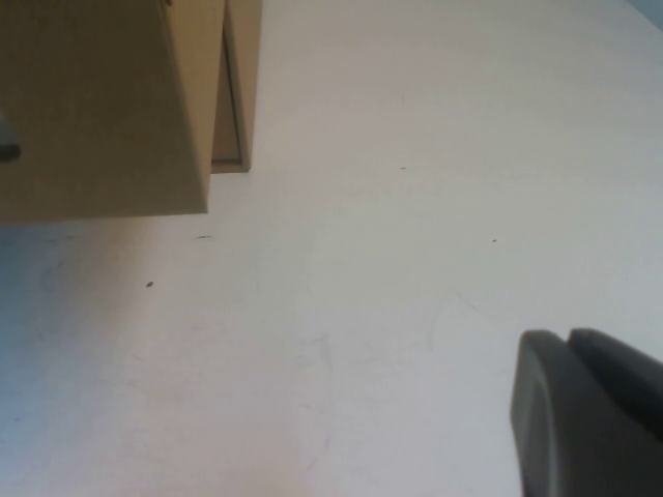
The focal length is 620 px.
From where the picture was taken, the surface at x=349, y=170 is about 42.1 centimetres away.
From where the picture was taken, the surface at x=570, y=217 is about 37.2 centimetres away.
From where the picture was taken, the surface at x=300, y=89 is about 51.7 centimetres away.
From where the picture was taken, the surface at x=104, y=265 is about 35.6 centimetres away.
